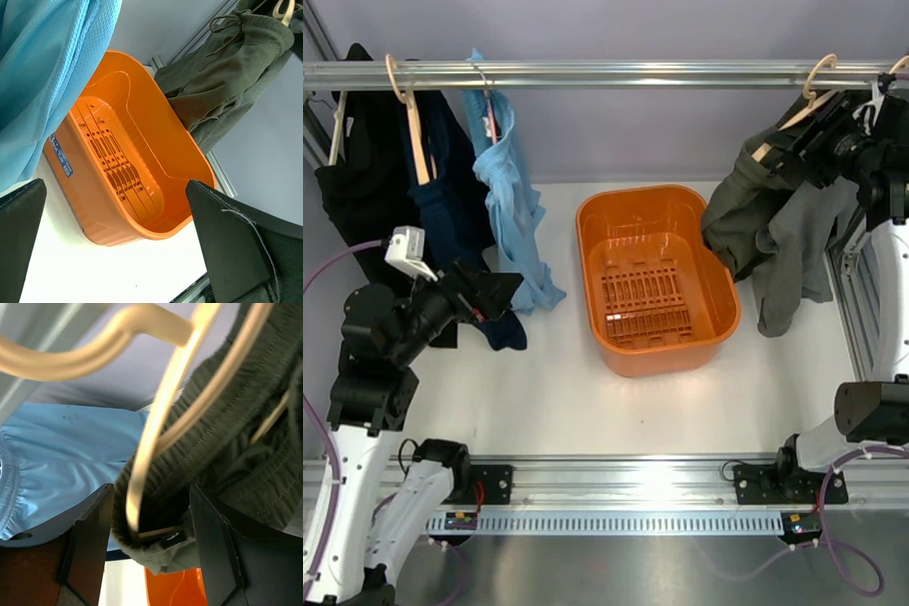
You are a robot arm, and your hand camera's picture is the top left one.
### The shorts seen at (x=220, y=69) — how far ahead of the fingertips along the approach axis? Answer in a sentence.
The shorts seen at (x=220, y=69) are 364 millimeters ahead.

### Give the horizontal offset in the image from the fingertips to the shorts seen at (x=220, y=69). Tell me briefly.
200 millimeters right, approximately.

### My fingers vs the basket seen at (x=182, y=158): how far apart, left to right? Tell me briefly.
Something like 141 millimeters right.

### What's the range from the camera to the basket seen at (x=182, y=158)? Tell me briefly.
562 millimeters or so.

